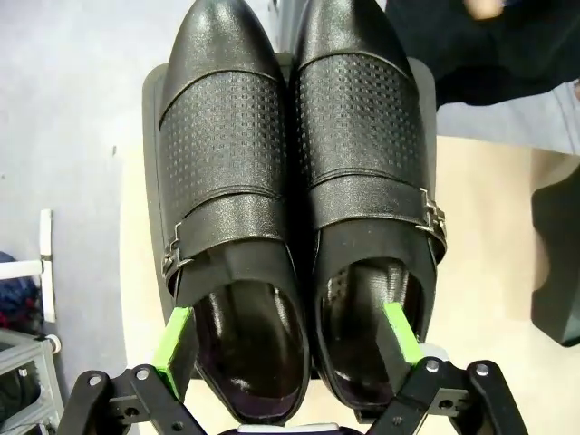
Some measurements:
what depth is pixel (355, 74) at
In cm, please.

15.0 centimeters.

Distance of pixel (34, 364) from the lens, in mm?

974 millimeters.

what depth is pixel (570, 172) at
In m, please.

0.323 meters.

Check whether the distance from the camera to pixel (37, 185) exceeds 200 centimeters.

No.

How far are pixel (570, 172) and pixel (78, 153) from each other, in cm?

157.7 centimeters.

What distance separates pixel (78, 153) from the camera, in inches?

45.9 inches.

